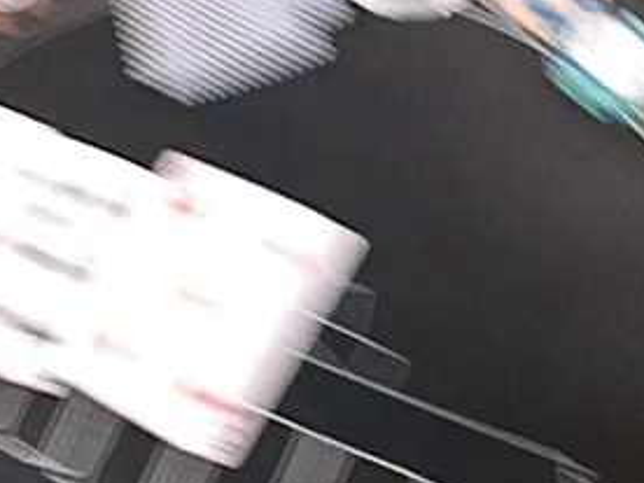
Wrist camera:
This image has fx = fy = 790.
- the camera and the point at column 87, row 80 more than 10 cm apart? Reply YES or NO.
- YES
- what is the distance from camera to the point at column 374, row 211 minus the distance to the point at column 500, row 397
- 3.5 cm
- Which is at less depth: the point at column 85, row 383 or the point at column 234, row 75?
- the point at column 85, row 383
